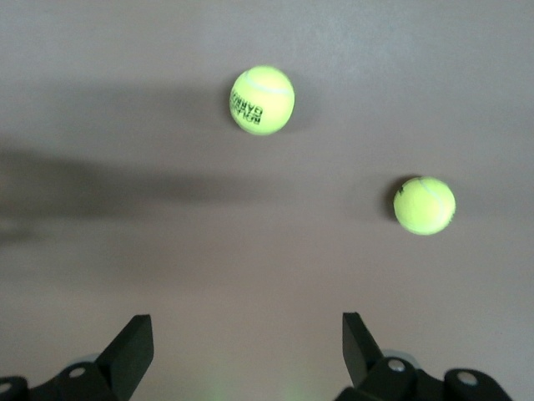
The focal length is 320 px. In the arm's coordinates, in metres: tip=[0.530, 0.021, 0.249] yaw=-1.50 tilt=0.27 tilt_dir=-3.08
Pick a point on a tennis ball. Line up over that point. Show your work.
Tennis ball: pixel (262, 96)
Going straight down, the gripper lands at: (258, 172)
Error right in the image ≈ 0.008 m
Error up in the image ≈ 0.095 m
Image right, in the arm's axes = (cos(yaw), sin(yaw)) = (cos(-1.50), sin(-1.50)) = (0.071, -0.997)
Image up, in the arm's axes = (-sin(yaw), cos(yaw)) = (0.997, 0.071)
Move = error right · image right + error up · image up = 0.008 · (0.071, -0.997) + 0.095 · (0.997, 0.071) = (0.095, -0.001) m
Target = tip + move = (0.530, 0.021) + (0.095, -0.001) = (0.625, 0.020) m
Length of the move = √(0.095² + (-0.001)²) = 0.095 m
Lined up before the move (within 0.02 m)? 0.095 ≥ 0.02, so no
